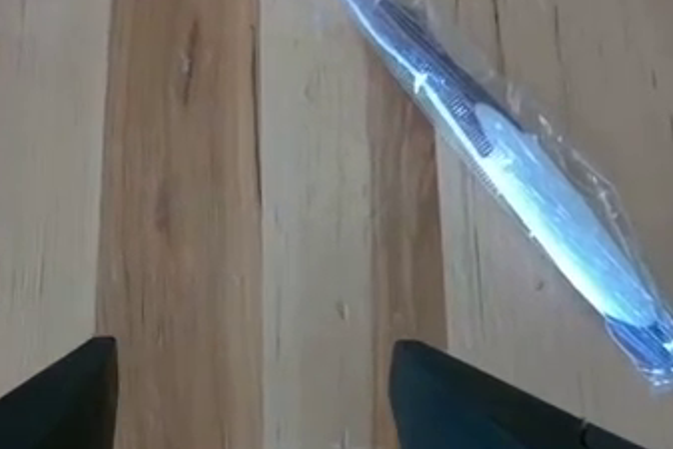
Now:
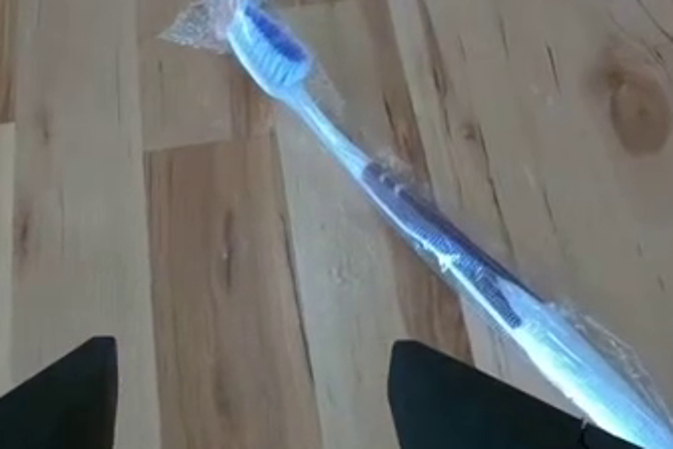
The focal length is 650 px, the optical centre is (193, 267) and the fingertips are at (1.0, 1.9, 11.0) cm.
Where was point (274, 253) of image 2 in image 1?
[239, 67]
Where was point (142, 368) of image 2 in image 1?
[87, 177]
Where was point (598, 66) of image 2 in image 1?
out of view
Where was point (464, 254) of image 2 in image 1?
[444, 75]
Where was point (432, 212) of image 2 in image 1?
[416, 27]
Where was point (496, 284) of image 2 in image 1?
[475, 111]
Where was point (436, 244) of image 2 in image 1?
[414, 62]
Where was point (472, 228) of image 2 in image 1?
[461, 46]
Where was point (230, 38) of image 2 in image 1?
out of view
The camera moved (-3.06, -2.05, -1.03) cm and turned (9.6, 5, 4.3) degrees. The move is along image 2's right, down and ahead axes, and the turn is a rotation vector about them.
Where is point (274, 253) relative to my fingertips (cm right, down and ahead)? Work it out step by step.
In image 1: (239, 67)
Lens distortion: small
With the camera's turn undone = (239, 67) rotated by (-9.6, -5, -4.3) degrees = (171, 181)
Shift in x = 171 - 274 = -103 px
Pixels from centre = 171 - 193 = -22 px
Depth = (focal length × move right - pixels from centre × move ahead) / shift = (650 × (-3.06) - (-22) × (-1.03)) / (-103) = (-1989 - 22.66) / (-103) = -2011.66 / (-103) = 19.5 cm
Right of the camera = (x - centre x) × depth / focal length = (274 - 193) × 19.5 / 650 = 2.4 cm
Down from the camera = (y - centre y) × depth / focal length = (253 - 267) × 19.5 / 650 = -0.4 cm
From the fingertips = (right, down, depth) - fingertips = (2.4, -0.4, 19.5) - (1.0, 1.9, 11.0) = (1.4, -2.3, 8.5) cm
Between the fingers? no
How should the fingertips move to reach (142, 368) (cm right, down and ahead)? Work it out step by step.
In image 1: (87, 177)
Lens distortion: small
With the camera's turn undone = (87, 177) rotated by (-9.6, -5, -4.3) degrees = (26, 296)
Shift in x = 26 - 142 = -116 px
Pixels from centre = 26 - 193 = -167 px
Depth = (focal length × move right - pixels from centre × move ahead) / shift = (650 × (-3.06) - (-167) × (-1.03)) / (-116) = (-1989 - 172.01) / (-116) = -2161.01 / (-116) = 18.6 cm
Right of the camera = (x - centre x) × depth / focal length = (142 - 193) × 18.6 / 650 = -1.5 cm
Down from the camera = (y - centre y) × depth / focal length = (368 - 267) × 18.6 / 650 = 2.9 cm
From the fingertips = (right, down, depth) - fingertips = (-1.5, 2.9, 18.6) - (1.0, 1.9, 11.0) = (-2.5, 1.0, 7.6) cm
Between the fingers? no
